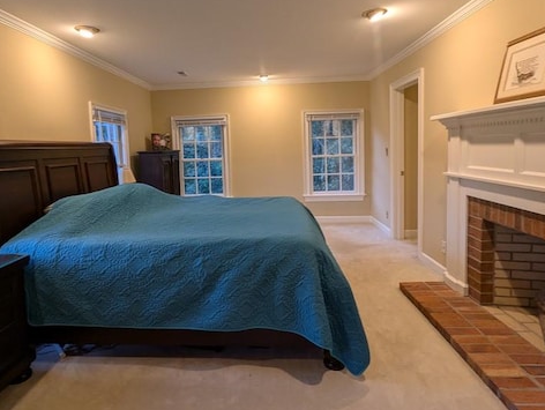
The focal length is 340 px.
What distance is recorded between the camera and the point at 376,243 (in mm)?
4513

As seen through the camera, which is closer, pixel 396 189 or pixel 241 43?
pixel 241 43

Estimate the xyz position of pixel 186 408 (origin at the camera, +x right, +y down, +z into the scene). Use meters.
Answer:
(-0.44, 1.01, 1.74)

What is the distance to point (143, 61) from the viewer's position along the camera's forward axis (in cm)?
376

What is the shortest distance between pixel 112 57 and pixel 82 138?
3.32ft

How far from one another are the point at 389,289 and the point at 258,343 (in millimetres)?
1580

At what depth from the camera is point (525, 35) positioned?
220cm

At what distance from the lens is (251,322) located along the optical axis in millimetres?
1952

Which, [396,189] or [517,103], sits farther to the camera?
[396,189]

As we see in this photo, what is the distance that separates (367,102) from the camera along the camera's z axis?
5.32m

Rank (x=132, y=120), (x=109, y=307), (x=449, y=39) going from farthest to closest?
(x=132, y=120) > (x=449, y=39) > (x=109, y=307)

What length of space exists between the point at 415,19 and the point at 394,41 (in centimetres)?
63

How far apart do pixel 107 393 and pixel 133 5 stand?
8.22 feet

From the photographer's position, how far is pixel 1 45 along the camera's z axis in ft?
7.27

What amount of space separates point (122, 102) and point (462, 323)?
429cm

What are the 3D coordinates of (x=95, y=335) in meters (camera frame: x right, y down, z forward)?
(-1.07, 0.78, 1.99)

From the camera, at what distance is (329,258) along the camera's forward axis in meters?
2.01

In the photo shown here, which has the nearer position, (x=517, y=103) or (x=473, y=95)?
(x=517, y=103)

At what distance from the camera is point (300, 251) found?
193 cm

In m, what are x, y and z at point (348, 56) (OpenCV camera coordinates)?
(0.90, -1.80, 4.02)

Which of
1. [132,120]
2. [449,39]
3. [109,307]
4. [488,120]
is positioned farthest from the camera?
[132,120]

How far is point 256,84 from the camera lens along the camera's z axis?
5.18m

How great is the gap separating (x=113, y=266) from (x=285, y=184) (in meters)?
3.87
